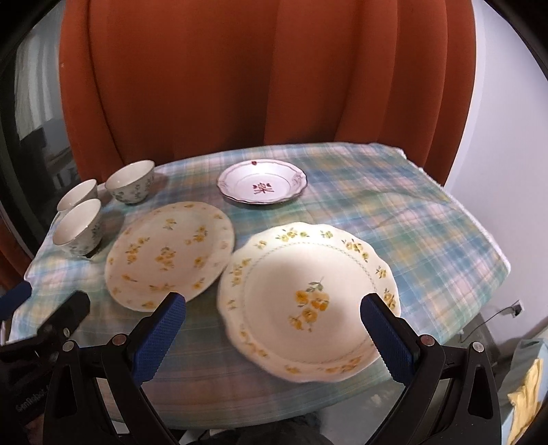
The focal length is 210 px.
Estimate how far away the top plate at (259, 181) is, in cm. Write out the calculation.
Physical span ~ 17.3 cm
Edge pixels: (217, 181), (306, 181)
Span in pixels = 306 - 217 = 89 px
Depth = focal length * physical span / span in pixels = 210 * 17.3 / 89 = 40.8 cm
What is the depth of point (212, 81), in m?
0.406
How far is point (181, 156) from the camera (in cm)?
53.7
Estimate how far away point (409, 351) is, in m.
0.056
